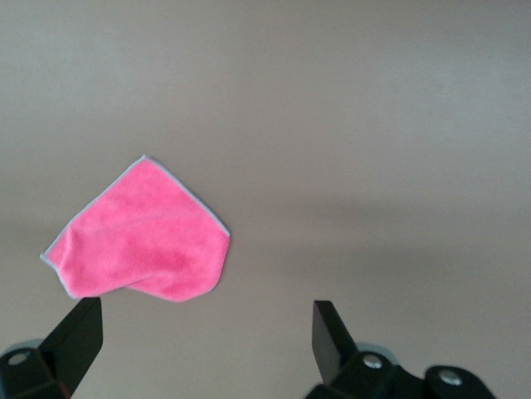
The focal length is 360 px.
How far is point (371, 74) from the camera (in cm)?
51.2
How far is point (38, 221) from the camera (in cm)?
54.9
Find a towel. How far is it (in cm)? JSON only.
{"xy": [148, 237], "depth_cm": 54.8}
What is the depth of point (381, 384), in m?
0.095
